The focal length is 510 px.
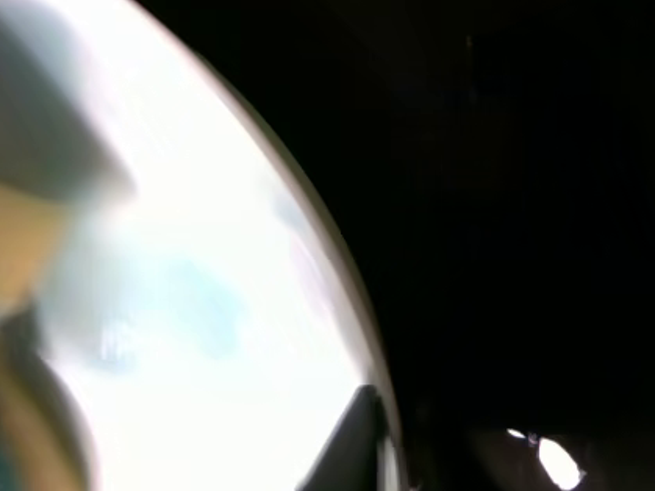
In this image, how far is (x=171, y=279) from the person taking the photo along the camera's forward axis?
10.8cm

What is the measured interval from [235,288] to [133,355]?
3.3 centimetres

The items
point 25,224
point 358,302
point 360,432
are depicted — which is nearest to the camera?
point 360,432

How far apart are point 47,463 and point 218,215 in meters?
0.078

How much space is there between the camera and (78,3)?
0.321 ft

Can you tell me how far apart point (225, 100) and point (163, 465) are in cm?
8.6

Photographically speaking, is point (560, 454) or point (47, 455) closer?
point (560, 454)

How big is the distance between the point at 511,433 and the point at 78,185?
0.099m

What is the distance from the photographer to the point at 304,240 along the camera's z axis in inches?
3.71

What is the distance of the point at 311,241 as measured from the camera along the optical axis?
3.69 inches

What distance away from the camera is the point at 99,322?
11.9 cm

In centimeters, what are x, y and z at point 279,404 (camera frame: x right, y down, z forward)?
(-1.0, 3.3, 10.8)

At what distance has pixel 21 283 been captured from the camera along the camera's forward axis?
115 millimetres

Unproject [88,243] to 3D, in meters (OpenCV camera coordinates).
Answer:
(-0.050, -0.001, 0.114)

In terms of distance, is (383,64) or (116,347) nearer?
(383,64)

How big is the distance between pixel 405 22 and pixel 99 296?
0.086 metres

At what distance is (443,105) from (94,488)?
0.125 m

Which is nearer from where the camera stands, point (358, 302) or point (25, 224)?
point (358, 302)

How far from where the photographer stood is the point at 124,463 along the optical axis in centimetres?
12.8

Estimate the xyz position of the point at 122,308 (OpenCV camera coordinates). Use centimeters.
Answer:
(-4.3, 1.4, 11.5)

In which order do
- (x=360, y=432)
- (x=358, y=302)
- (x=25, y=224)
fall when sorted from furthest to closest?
(x=25, y=224)
(x=358, y=302)
(x=360, y=432)

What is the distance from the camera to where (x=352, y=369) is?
3.91 inches

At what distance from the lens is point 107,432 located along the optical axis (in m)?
0.127
